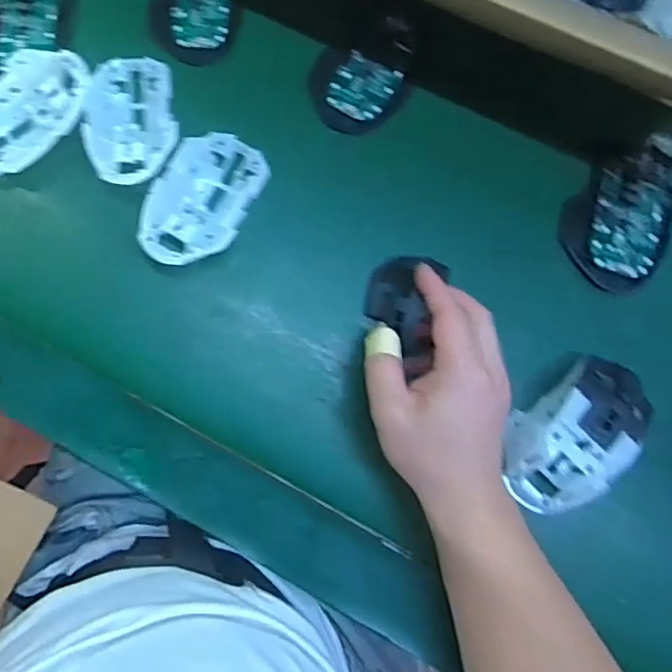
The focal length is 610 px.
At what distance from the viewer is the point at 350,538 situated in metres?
0.452

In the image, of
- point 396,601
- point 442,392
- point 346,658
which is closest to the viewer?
point 442,392

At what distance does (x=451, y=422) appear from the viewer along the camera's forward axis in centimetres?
39.1

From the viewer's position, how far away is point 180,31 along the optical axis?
0.448 meters

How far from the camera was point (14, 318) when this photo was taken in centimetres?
43.0

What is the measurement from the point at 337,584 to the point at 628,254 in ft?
1.034

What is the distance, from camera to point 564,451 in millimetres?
450

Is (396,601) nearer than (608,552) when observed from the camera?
Yes

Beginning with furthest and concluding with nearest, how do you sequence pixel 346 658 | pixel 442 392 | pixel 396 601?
pixel 346 658, pixel 396 601, pixel 442 392

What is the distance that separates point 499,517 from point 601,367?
0.140 meters

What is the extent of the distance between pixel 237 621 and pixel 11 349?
0.246 meters

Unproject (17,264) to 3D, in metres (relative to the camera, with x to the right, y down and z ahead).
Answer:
(-0.249, -0.056, 0.429)

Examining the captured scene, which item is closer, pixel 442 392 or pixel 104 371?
pixel 442 392

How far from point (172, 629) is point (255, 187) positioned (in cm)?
29.7

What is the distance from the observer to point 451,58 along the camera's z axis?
490 millimetres

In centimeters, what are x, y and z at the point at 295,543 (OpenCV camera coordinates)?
(-3.6, 13.9, 45.2)

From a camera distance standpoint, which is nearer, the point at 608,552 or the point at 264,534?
the point at 264,534

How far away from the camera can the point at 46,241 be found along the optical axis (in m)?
0.437

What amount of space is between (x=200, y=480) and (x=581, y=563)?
0.296 m

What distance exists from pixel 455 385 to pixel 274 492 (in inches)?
6.07

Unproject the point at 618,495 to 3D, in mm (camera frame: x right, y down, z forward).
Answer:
(188, 104, 502)

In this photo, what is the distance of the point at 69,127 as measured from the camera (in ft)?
1.348

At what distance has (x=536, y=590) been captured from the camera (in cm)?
41.1
